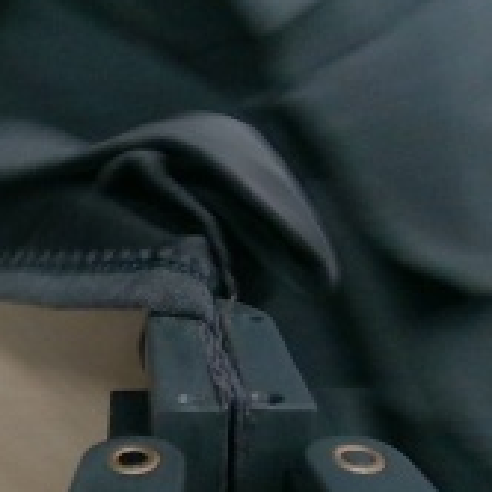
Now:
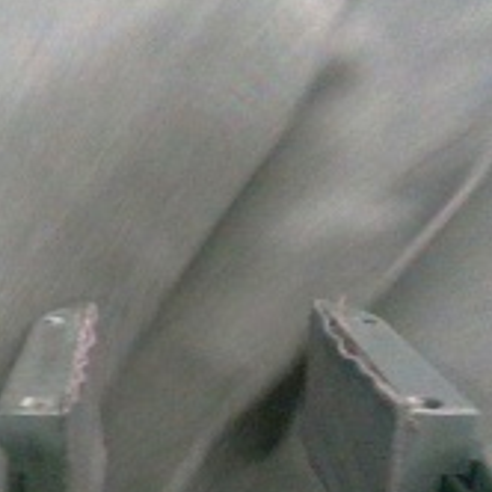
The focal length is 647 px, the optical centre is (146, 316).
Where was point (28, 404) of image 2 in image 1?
moved
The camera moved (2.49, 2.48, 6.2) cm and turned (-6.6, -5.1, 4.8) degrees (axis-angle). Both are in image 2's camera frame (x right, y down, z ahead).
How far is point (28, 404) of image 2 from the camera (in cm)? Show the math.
Match in image 1: it moved, so can't triangulate
Depth ≈ 7.6 cm
